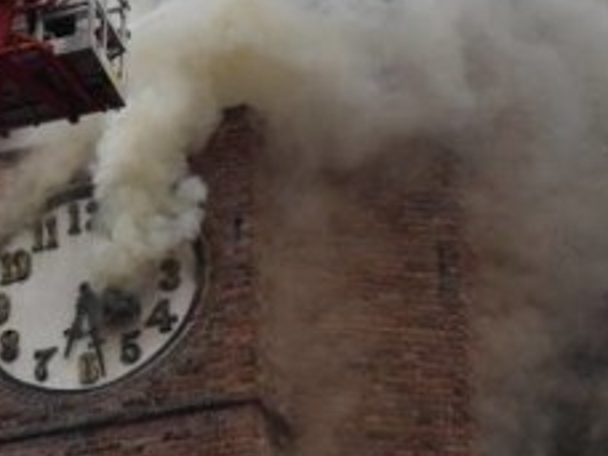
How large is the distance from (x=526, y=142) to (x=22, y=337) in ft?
13.5

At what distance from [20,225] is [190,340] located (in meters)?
1.91

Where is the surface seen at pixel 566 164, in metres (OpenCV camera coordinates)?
(1.97, -0.48, 39.29)

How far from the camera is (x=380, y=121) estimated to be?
127 feet

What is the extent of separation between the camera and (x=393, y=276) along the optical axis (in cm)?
3833

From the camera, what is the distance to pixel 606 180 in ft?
129

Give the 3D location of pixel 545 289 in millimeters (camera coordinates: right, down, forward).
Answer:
(1785, 454, 38751)

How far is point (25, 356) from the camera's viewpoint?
38203 mm

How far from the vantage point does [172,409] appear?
3731cm

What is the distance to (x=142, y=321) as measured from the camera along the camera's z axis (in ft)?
125

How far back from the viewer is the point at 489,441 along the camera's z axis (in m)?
37.8

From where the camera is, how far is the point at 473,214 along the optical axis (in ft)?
127

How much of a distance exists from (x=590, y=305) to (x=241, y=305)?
280cm

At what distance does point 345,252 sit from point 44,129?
2.62 meters

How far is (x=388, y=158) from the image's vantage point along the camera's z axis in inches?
1529

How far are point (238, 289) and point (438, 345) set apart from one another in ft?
5.05

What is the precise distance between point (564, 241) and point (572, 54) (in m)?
1.49

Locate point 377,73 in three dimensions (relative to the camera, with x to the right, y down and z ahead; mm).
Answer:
(544, -1148, 38795)
